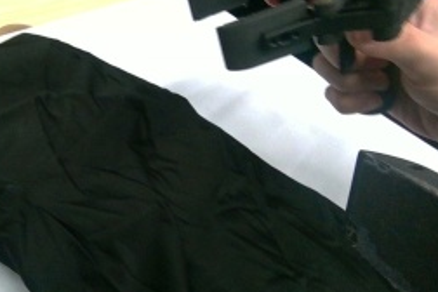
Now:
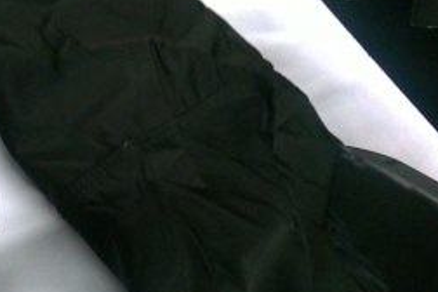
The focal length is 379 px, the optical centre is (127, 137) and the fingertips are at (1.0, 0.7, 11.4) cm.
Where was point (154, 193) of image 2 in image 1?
[39, 213]
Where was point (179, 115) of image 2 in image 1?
[65, 150]
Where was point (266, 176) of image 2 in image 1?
[133, 177]
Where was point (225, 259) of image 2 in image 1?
[102, 246]
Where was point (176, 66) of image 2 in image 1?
[59, 112]
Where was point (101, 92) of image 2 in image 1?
[1, 150]
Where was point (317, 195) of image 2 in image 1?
[199, 176]
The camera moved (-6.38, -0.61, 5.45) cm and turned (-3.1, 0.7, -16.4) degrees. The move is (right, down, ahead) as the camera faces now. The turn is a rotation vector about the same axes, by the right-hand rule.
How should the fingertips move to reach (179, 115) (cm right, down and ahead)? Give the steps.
In image 1: (65, 150)
Lens distortion: small
Corrected for the turn = (65, 150) rotated by (3.1, -0.7, 16.4) degrees = (62, 111)
Parallax in x = 62 − 179 = -117 px
Pixels from centre = 62 − 127 = -65 px
Depth = (focal length × move right − pixels from centre × move ahead) ÷ parallax = (379 × (-6.38) − (-65) × 5.45) ÷ (-117) = (-2418.02 − (-354.25)) ÷ (-117) = -2063.77 ÷ (-117) = 17.6 cm
Right of the camera = (x − centre x) × depth ÷ focal length = (179 − 127) × 17.6 ÷ 379 = 2.4 cm
Down from the camera = (y − centre y) × depth ÷ focal length = (115 − 137) × 17.6 ÷ 379 = -1.0 cm
Offset = (right, down, depth) − fingertips = (2.4, -1.0, 17.6) − (1.0, 0.7, 11.4) = (1.4, -1.7, 6.2) cm
Between the fingers? no
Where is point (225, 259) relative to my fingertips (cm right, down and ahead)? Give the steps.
In image 1: (102, 246)
Lens distortion: small
Corrected for the turn = (102, 246) rotated by (3.1, -0.7, 16.4) degrees = (71, 213)
Parallax in x = 71 − 225 = -154 px
Pixels from centre = 71 − 127 = -56 px
Depth = (focal length × move right − pixels from centre × move ahead) ÷ parallax = (379 × (-6.38) − (-56) × 5.45) ÷ (-154) = (-2418.02 − (-305.2)) ÷ (-154) = -2112.82 ÷ (-154) = 13.7 cm
Right of the camera = (x − centre x) × depth ÷ focal length = (225 − 127) × 13.7 ÷ 379 = 3.5 cm
Down from the camera = (y − centre y) × depth ÷ focal length = (259 − 137) × 13.7 ÷ 379 = 4.4 cm
Offset = (right, down, depth) − fingertips = (3.5, 4.4, 13.7) − (1.0, 0.7, 11.4) = (2.5, 3.7, 2.3) cm
Between the fingers? no
